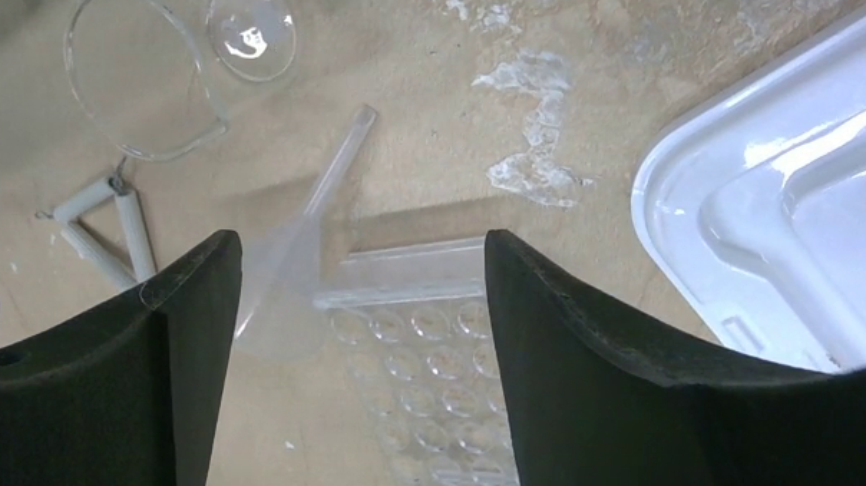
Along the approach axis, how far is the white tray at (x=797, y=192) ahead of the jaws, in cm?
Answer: The white tray at (x=797, y=192) is 3.0 centimeters ahead.
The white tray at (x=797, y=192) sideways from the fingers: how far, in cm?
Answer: Just about 13.0 centimeters to the right.
